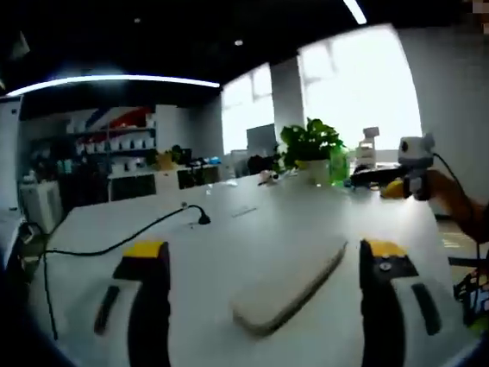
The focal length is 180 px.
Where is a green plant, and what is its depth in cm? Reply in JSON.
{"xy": [310, 143], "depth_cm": 96.7}
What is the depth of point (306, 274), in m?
0.243
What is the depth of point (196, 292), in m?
0.201
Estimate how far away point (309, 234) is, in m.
0.387
